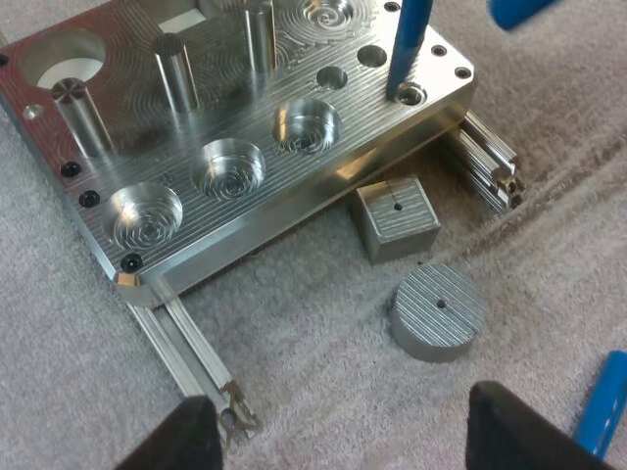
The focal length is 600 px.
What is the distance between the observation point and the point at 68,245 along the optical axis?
1.197ft

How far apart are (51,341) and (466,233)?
0.833 feet

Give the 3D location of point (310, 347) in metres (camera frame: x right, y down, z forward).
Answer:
(-0.009, 0.058, 0.340)

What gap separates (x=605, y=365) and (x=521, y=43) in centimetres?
25.4

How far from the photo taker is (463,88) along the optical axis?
361mm

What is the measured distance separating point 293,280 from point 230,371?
6.5cm

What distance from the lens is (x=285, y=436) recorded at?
1.039 feet

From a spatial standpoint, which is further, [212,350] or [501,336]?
[501,336]

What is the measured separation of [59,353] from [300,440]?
0.142m

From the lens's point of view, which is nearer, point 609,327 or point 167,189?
point 167,189

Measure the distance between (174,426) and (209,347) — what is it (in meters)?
0.227

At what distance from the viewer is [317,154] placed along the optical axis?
0.334 m

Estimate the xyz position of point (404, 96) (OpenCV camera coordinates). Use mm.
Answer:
(46, -89, 355)

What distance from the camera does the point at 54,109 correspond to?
33.9 cm

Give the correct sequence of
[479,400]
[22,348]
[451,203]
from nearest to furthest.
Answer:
1. [479,400]
2. [22,348]
3. [451,203]

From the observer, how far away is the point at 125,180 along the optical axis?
12.61 inches

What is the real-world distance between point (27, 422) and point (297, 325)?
151 mm

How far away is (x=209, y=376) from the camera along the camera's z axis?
0.309m

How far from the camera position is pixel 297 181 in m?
0.324

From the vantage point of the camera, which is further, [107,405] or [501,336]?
[501,336]

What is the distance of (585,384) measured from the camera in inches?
13.22

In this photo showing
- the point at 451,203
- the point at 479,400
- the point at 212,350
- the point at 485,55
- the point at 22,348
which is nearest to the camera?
the point at 479,400

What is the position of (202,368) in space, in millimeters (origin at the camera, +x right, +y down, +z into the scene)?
(-64, 64, 311)
